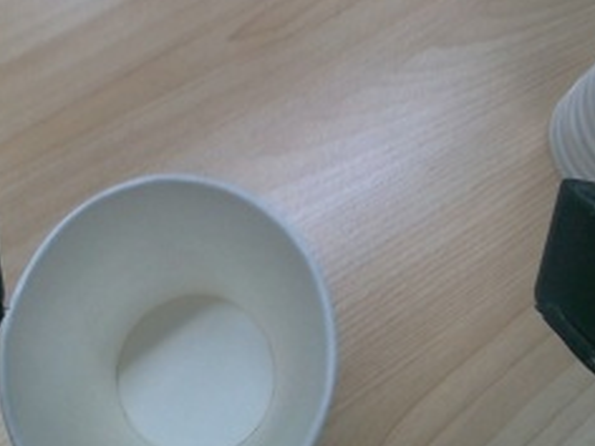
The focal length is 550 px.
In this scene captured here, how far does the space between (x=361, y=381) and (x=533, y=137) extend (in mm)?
122

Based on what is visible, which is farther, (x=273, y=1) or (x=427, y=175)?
(x=273, y=1)

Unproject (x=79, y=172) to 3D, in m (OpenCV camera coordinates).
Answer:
(-0.087, -0.020, 0.209)

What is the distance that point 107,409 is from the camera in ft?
0.559

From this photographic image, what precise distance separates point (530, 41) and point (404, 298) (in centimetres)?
13.3

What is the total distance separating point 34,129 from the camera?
21.4cm

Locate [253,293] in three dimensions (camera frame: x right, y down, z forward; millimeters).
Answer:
(-16, 24, 189)

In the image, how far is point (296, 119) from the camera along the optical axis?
0.741ft

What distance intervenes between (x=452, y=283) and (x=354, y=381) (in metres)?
0.051

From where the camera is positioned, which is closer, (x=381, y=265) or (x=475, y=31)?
(x=381, y=265)

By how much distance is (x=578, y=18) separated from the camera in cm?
25.6

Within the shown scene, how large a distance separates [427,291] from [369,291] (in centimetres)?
2.1

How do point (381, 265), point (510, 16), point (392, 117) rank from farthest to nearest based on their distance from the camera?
point (510, 16), point (392, 117), point (381, 265)

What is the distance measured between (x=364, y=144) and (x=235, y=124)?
53 mm

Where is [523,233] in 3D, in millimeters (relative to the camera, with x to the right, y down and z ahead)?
(84, 4, 216)

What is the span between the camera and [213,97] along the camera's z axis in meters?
0.226

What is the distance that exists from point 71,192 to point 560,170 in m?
0.192

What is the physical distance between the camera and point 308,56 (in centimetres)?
23.7

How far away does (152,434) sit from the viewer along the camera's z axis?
0.587ft

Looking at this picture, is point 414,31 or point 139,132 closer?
point 139,132

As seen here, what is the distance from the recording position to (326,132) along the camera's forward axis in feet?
0.737

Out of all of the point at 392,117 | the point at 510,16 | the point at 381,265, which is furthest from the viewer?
the point at 510,16

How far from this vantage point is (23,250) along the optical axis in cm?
19.6
